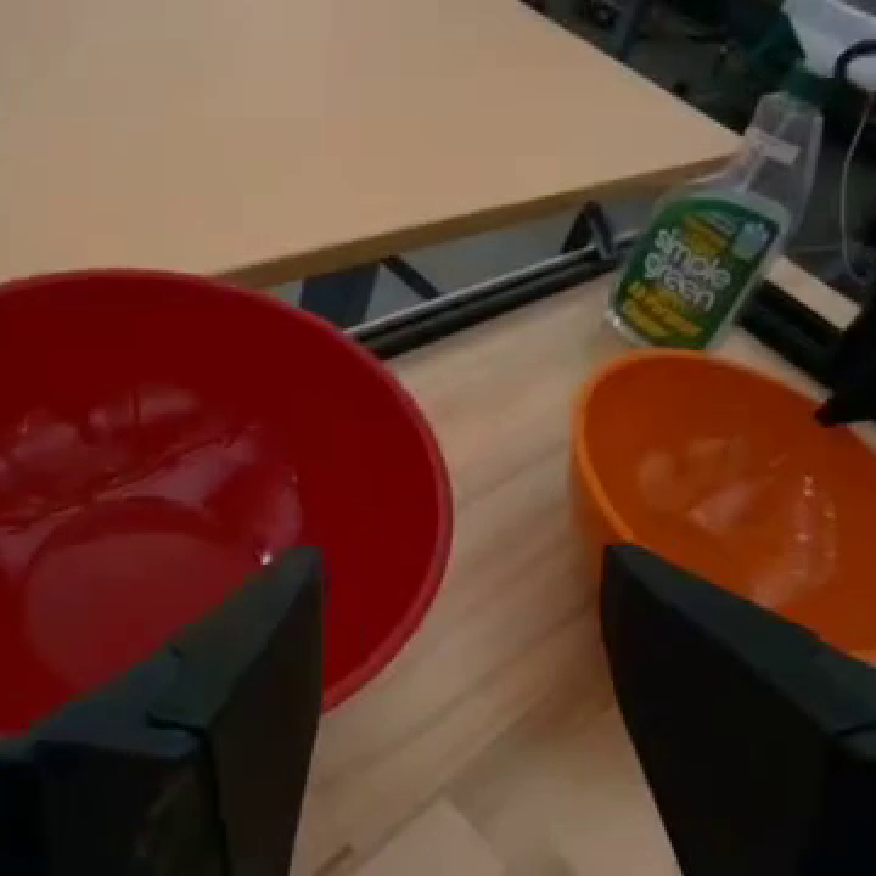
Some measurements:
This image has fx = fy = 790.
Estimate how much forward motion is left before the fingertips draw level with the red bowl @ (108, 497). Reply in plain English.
Roughly 28.8 cm ahead of the tips.
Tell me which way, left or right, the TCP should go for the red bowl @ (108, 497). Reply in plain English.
Left!
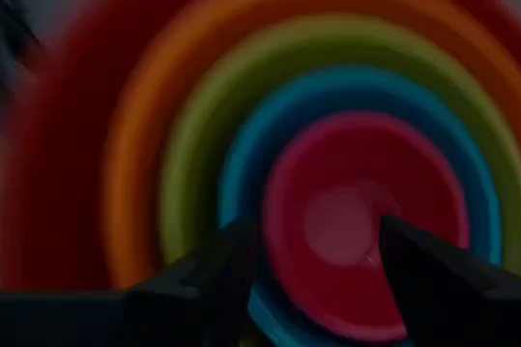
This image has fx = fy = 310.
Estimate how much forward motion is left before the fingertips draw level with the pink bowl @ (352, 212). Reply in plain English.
Roughly 7.9 cm ahead of the tips.
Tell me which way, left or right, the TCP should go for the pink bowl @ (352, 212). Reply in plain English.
Right!
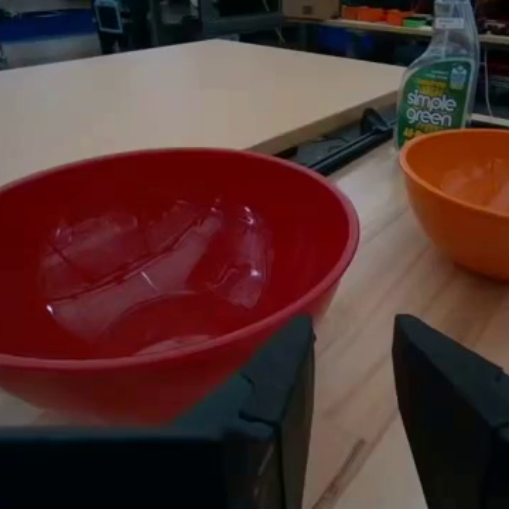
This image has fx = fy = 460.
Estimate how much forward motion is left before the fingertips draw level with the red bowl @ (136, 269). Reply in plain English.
Roughly 24.8 cm ahead of the tips.
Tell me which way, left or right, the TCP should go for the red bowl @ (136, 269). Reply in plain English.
Left!
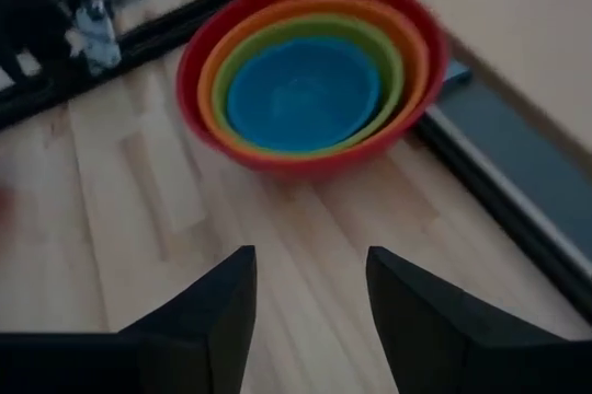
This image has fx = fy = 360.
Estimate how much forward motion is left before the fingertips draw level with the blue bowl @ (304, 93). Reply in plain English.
Roughly 31.7 cm ahead of the tips.
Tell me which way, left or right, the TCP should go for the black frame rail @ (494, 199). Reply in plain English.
Right!
